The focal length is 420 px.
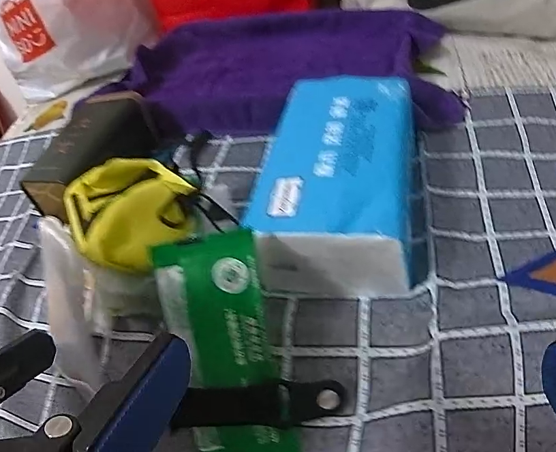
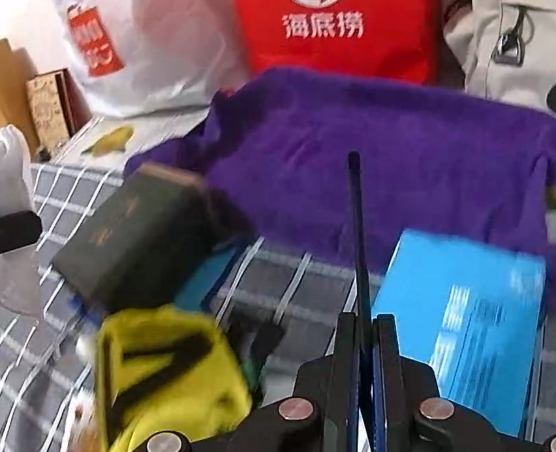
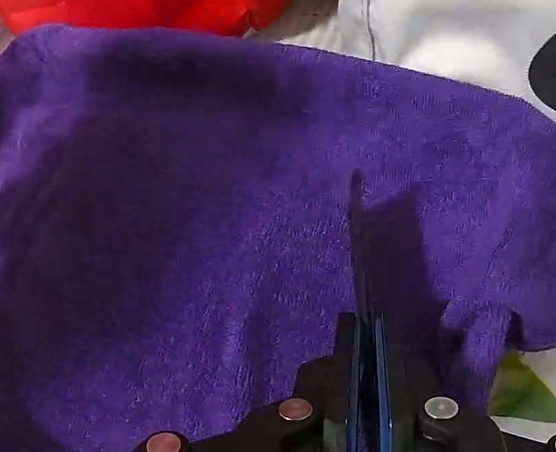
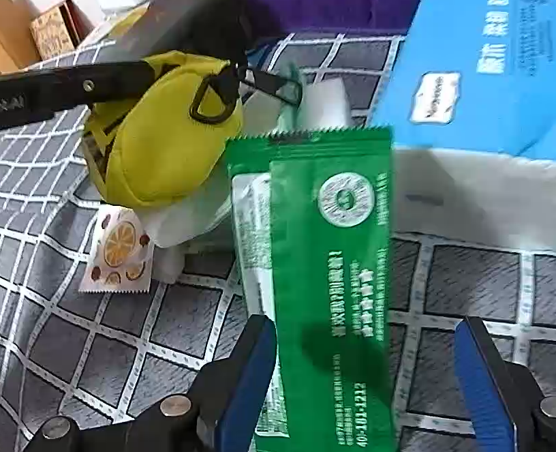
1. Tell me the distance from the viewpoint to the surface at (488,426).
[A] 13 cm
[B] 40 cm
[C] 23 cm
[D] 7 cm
D
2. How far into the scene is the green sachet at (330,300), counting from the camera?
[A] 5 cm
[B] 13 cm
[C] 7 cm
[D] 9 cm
B
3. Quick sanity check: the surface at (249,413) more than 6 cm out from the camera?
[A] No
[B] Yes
B
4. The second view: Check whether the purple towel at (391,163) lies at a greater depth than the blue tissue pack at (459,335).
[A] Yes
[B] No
A
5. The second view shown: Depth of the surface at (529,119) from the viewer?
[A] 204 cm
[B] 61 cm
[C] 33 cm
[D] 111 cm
C
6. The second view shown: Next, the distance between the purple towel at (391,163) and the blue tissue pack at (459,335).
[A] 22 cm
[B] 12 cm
A
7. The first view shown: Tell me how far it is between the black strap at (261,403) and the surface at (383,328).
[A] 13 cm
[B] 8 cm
B
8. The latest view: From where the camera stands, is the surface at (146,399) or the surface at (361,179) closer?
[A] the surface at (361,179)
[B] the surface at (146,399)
A
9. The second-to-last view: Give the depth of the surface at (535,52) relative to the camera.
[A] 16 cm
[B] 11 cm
B
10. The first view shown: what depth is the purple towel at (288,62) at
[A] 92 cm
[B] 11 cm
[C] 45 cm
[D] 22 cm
C
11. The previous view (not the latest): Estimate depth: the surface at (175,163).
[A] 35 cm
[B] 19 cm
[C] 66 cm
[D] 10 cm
B
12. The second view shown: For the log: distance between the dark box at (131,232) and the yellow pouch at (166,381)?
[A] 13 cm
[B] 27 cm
A
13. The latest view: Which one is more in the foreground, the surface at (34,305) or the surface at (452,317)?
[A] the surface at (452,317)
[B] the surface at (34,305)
A
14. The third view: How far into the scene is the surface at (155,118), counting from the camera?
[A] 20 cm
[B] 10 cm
A
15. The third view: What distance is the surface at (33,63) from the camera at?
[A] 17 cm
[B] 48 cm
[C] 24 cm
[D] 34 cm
C
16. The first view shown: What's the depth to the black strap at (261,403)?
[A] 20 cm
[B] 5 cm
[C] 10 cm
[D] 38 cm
A
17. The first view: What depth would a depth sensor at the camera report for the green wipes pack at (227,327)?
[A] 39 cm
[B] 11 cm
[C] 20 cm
C
